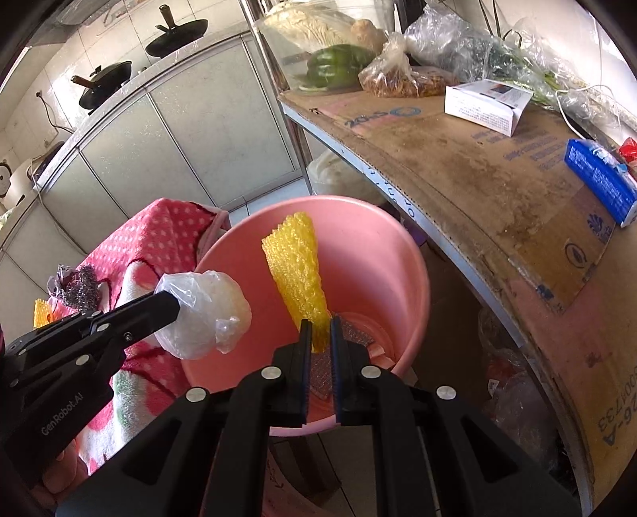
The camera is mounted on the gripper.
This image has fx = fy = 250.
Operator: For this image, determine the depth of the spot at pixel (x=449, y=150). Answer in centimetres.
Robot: 14.1 cm
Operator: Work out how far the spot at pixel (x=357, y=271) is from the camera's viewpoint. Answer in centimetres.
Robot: 30.5 cm
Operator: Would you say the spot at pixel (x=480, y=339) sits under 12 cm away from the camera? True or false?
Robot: false
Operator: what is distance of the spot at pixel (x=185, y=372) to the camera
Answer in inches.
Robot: 6.4 in
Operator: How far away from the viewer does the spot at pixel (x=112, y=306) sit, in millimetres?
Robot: 197 mm
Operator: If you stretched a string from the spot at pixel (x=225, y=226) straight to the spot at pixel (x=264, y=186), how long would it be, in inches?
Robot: 30.1 in
